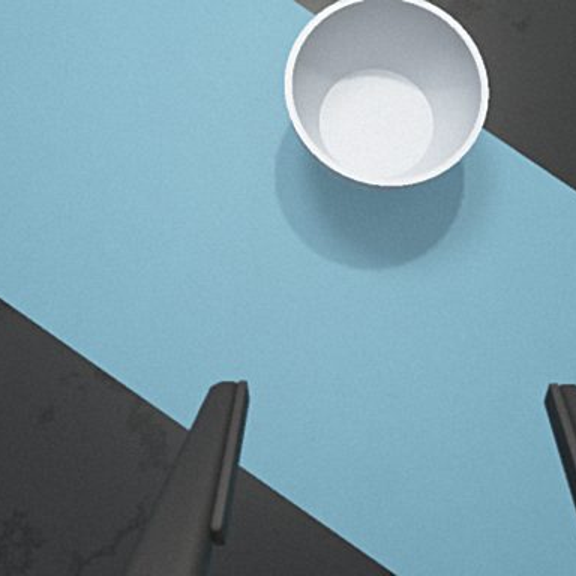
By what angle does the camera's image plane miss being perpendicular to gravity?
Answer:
8°
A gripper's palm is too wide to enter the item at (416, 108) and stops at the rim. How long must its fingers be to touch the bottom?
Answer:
4 centimeters
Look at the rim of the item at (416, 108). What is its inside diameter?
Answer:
9 centimeters
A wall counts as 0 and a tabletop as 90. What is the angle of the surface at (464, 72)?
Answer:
12°
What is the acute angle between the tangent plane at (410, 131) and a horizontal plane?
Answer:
0°
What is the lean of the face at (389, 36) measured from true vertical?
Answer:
22°
